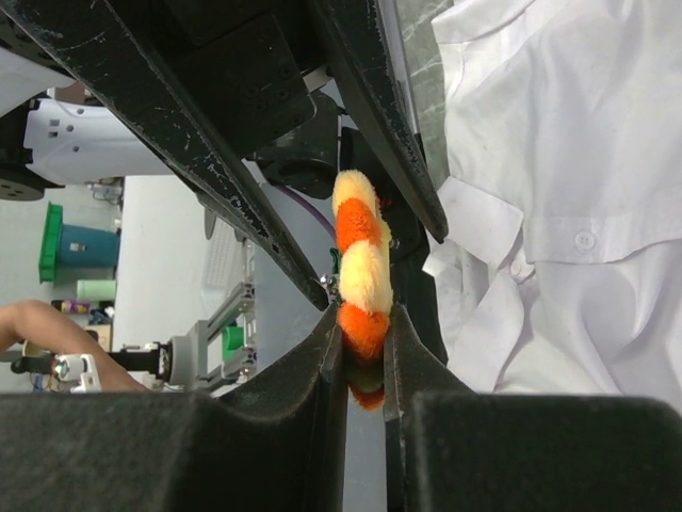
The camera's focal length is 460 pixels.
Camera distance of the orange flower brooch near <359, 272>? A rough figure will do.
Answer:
12 cm.
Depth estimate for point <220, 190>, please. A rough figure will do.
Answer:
14 cm.
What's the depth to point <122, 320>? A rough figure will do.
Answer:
246 cm.
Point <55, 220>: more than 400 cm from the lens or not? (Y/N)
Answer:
N.
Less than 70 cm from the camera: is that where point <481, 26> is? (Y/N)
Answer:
Y.
